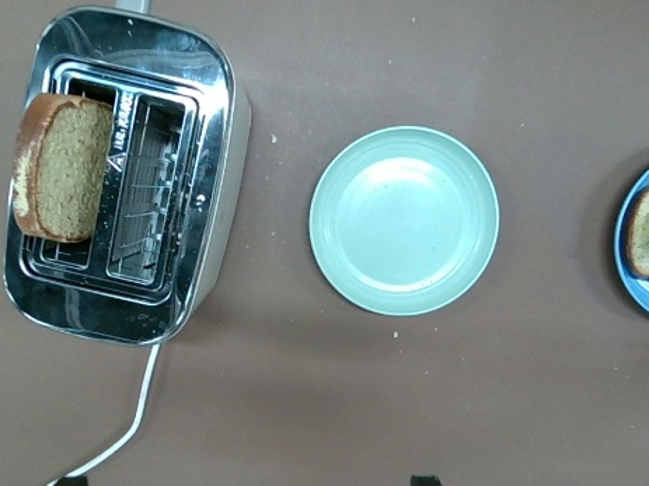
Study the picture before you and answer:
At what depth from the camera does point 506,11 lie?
1.934 ft

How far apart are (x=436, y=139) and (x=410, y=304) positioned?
0.18 m

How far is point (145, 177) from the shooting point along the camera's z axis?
434mm

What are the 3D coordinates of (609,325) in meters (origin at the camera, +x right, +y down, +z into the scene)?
(0.322, 0.095, 0.632)

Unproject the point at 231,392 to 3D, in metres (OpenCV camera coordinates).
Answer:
(-0.107, 0.173, 0.611)

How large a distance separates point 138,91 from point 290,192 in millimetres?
229

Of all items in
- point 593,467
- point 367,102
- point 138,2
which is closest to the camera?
point 138,2

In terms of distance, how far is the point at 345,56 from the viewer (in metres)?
0.58

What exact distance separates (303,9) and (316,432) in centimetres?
46.4

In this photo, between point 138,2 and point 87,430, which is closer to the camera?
point 138,2

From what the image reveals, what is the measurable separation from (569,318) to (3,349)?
0.65 meters

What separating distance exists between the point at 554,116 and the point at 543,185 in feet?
0.24

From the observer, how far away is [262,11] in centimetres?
57.3

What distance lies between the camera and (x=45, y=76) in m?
0.39

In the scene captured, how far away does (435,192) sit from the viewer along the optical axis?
1.951ft

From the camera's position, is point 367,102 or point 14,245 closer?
point 14,245

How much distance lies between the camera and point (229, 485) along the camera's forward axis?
2.040ft

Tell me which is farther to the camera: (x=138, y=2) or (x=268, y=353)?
(x=268, y=353)

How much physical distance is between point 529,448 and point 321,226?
1.191ft

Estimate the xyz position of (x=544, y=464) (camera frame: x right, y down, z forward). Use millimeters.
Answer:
(261, 264, 644)

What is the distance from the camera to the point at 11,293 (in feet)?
1.32

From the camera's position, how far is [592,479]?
650mm

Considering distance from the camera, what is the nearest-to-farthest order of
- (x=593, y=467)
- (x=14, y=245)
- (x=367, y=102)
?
(x=14, y=245) → (x=367, y=102) → (x=593, y=467)
